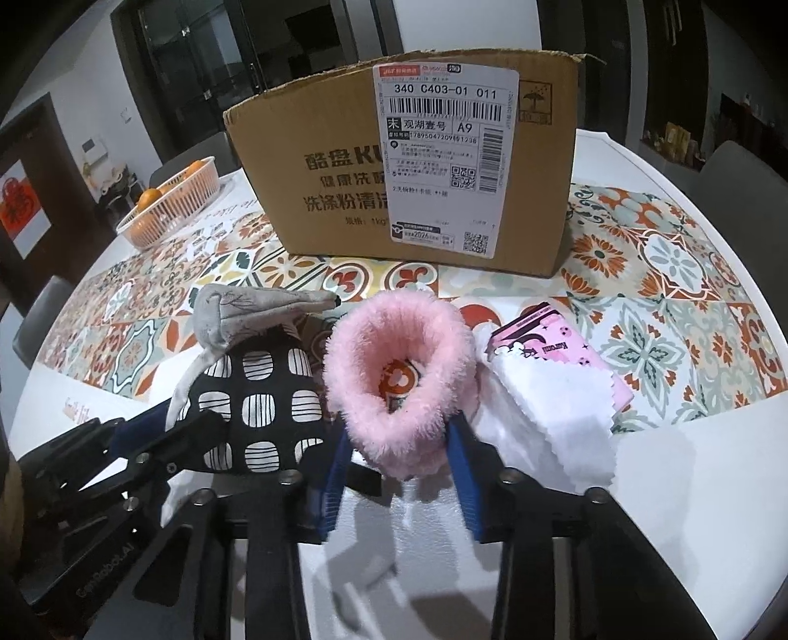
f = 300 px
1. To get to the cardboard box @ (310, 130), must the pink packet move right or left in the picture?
left
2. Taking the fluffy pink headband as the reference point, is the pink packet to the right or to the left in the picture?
right
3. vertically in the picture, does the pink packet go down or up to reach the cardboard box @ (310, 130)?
up
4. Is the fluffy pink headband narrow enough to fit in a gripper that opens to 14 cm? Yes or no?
yes
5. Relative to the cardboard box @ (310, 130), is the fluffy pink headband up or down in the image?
down
